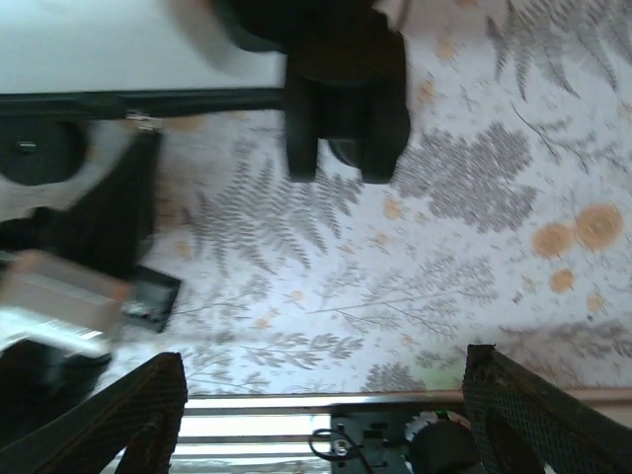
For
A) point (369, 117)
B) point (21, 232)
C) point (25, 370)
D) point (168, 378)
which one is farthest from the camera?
point (21, 232)

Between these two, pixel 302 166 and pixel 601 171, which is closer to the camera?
pixel 302 166

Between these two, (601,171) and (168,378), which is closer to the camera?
(168,378)

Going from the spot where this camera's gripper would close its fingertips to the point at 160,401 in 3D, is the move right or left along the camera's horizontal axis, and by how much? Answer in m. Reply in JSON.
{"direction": "left", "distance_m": 0.035}

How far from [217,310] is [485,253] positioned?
9.38 inches

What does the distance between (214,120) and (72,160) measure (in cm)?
11.4

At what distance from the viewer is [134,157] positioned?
0.21 m

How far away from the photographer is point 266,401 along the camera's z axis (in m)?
0.36

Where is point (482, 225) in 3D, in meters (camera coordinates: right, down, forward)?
(0.140, -0.013, 0.325)

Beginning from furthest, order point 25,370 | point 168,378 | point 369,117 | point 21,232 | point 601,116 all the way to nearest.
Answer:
point 601,116 > point 21,232 > point 25,370 > point 369,117 > point 168,378

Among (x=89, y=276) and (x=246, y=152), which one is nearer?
(x=89, y=276)

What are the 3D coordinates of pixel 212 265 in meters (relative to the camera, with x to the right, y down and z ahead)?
(-0.091, 0.021, 0.333)

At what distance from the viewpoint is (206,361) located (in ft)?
1.15

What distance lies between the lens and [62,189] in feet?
1.05

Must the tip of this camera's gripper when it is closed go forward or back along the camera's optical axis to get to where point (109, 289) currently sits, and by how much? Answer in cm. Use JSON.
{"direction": "forward", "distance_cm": 5.5}

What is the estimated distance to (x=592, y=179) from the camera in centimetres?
31.7

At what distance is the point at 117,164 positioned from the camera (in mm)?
208

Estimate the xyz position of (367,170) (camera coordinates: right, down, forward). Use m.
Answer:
(0.020, -0.028, 0.151)

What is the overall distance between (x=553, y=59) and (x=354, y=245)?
0.707ft

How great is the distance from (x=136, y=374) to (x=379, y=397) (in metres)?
0.32

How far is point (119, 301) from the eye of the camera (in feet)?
0.50

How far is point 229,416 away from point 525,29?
1.358ft

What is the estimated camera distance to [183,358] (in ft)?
1.15

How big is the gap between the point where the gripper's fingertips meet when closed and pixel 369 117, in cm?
8.8

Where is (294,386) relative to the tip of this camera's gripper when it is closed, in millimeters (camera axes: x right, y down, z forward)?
(-23, 102, 258)

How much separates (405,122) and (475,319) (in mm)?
258

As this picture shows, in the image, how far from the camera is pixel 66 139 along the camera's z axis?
0.934 ft
